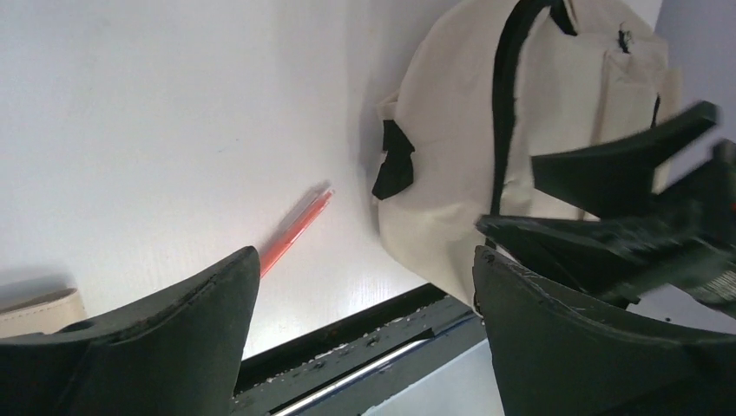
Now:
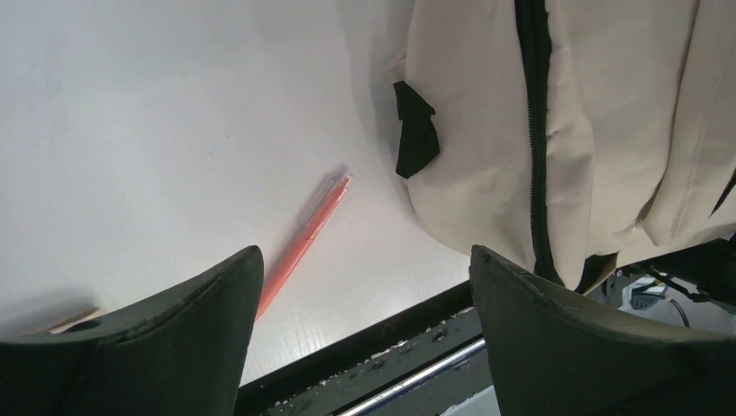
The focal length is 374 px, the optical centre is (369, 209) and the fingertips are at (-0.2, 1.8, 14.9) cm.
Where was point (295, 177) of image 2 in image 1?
[287, 185]
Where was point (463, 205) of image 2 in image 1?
[425, 230]
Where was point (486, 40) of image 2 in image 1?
[464, 103]
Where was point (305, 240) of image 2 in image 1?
[285, 243]
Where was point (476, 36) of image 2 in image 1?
[456, 98]
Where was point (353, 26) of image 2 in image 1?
[359, 67]
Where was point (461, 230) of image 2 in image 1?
[416, 250]
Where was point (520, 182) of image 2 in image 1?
[479, 217]
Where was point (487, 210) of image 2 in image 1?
[443, 236]
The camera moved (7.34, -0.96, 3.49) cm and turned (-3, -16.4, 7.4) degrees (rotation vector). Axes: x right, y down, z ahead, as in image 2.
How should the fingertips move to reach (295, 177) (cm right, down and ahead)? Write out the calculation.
Match in image 1: (287, 185)
Lens distortion: small
With the camera's turn undone = (287, 185) rotated by (3, 16.4, -7.4) degrees = (391, 170)
Parallax in x = 391 - 295 = 96 px
Pixels from centre = 391 - 369 = 22 px
Depth = (focal length * move right - pixels from centre * move ahead) / parallax = (374 * 7.34 - 22 * 3.49) / 96 = (2745.16 - 76.78) / 96 = 2668.38 / 96 = 27.8 cm
Right of the camera = (x - centre x) * depth / focal length = (295 - 369) * 27.8 / 374 = -5.5 cm
Down from the camera = (y - centre y) * depth / focal length = (177 - 209) * 27.8 / 374 = -2.4 cm
Offset = (right, down, depth) - fingertips = (-5.5, -2.4, 27.8) - (-0.2, 1.8, 14.9) = (-5.3, -4.2, 12.9) cm
Is that point where the fingertips would close? no
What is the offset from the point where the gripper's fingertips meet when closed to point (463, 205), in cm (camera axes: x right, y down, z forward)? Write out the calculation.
Match in image 1: (425, 230)
Lens distortion: small
With the camera's turn undone = (425, 230) rotated by (3, 16.4, -7.4) degrees = (544, 196)
Parallax in x = 544 - 463 = 81 px
Pixels from centre = 544 - 369 = 175 px
Depth = (focal length * move right - pixels from centre * move ahead) / parallax = (374 * 7.34 - 175 * 3.49) / 81 = (2745.16 - 610.75) / 81 = 2134.41 / 81 = 26.4 cm
Right of the camera = (x - centre x) * depth / focal length = (463 - 369) * 26.4 / 374 = 6.6 cm
Down from the camera = (y - centre y) * depth / focal length = (205 - 209) * 26.4 / 374 = -0.3 cm
Offset = (right, down, depth) - fingertips = (6.6, -0.3, 26.4) - (-0.2, 1.8, 14.9) = (6.8, -2.1, 11.5) cm
Is that point where the fingertips would close? no
